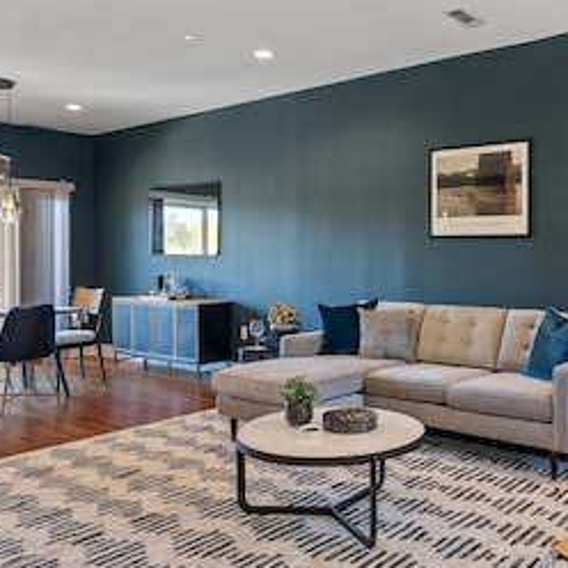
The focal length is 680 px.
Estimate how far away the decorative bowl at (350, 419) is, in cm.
327.8
